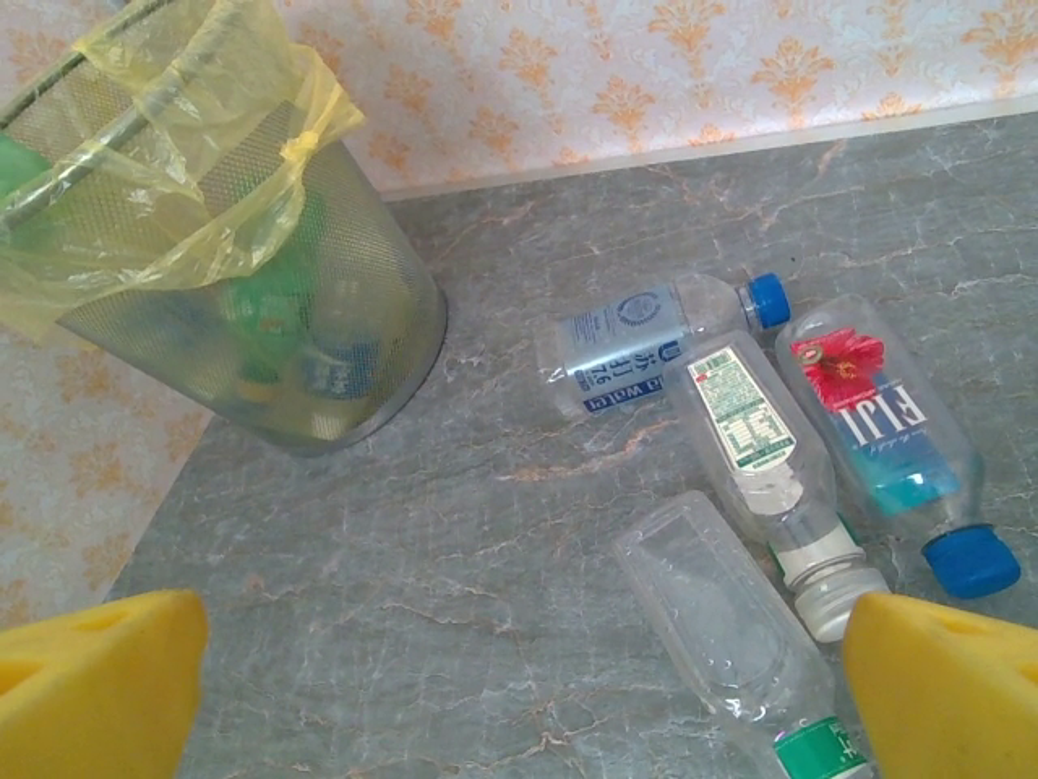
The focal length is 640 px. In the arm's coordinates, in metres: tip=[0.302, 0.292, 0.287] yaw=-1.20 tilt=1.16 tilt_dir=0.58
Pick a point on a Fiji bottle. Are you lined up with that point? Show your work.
Fiji bottle: at (884, 435)
Where the gripper would land if lowered vertically: below the image
Error right in the image ≈ 0.085 m
Error up in the image ≈ 0.134 m
Image right, in the arm's axes = (cos(yaw), sin(yaw)) = (cos(-1.20), sin(-1.20)) = (0.362, -0.932)
Image up, in the arm's axes = (-sin(yaw), cos(yaw)) = (0.932, 0.362)
Move = error right × image right + error up × image up = 0.085 × (0.362, -0.932) + 0.134 × (0.932, 0.362) = (0.156, -0.031) m
Target = tip + move = (0.302, 0.292) + (0.156, -0.031) = (0.458, 0.261) m
Length of the move = √(0.156² + (-0.031)²) = 0.159 m
Lined up (within 0.02 m)? 0.159 ≥ 0.02, so no
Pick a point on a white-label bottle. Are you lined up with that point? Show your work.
White-label bottle: at (759, 442)
Where the gripper would land if lowered vertically: below the image
Error right in the image ≈ 0.030 m
Error up in the image ≈ 0.142 m
Image right, in the arm's axes = (cos(yaw), sin(yaw)) = (cos(-1.20), sin(-1.20)) = (0.362, -0.932)
Image up, in the arm's axes = (-sin(yaw), cos(yaw)) = (0.932, 0.362)
Move = error right × image right + error up × image up = 0.030 × (0.362, -0.932) + 0.142 × (0.932, 0.362) = (0.143, 0.023) m
Target = tip + move = (0.302, 0.292) + (0.143, 0.023) = (0.445, 0.315) m
Length of the move = √(0.143² + 0.023²) = 0.145 m
Lined up (within 0.02 m)? 0.145 ≥ 0.02, so no
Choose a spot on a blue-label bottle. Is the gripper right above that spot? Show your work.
Blue-label bottle: at (649, 344)
Where the gripper would land if lowered vertically: below the image
Error right in the image ≈ -0.017 m
Error up in the image ≈ 0.228 m
Image right, in the arm's axes = (cos(yaw), sin(yaw)) = (cos(-1.20), sin(-1.20)) = (0.362, -0.932)
Image up, in the arm's axes = (-sin(yaw), cos(yaw)) = (0.932, 0.362)
Move = error right × image right + error up × image up = -0.017 × (0.362, -0.932) + 0.228 × (0.932, 0.362) = (0.206, 0.098) m
Target = tip + move = (0.302, 0.292) + (0.206, 0.098) = (0.508, 0.390) m
Length of the move = √(0.206² + 0.098²) = 0.228 m
Lined up (within 0.02 m)? 0.228 ≥ 0.02, so no
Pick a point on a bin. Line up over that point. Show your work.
Bin: at (308, 349)
Where the gripper would land if lowered vertically: below the image
Error right in the image ≈ -0.249 m
Error up in the image ≈ 0.273 m
Image right, in the arm's axes = (cos(yaw), sin(yaw)) = (cos(-1.20), sin(-1.20)) = (0.362, -0.932)
Image up, in the arm's axes = (-sin(yaw), cos(yaw)) = (0.932, 0.362)
Move = error right × image right + error up × image up = -0.249 × (0.362, -0.932) + 0.273 × (0.932, 0.362) = (0.164, 0.331) m
Target = tip + move = (0.302, 0.292) + (0.164, 0.331) = (0.466, 0.623) m
Length of the move = √(0.164² + 0.331²) = 0.369 m
Lined up already (within 0.02 m)? 0.369 ≥ 0.02, so no
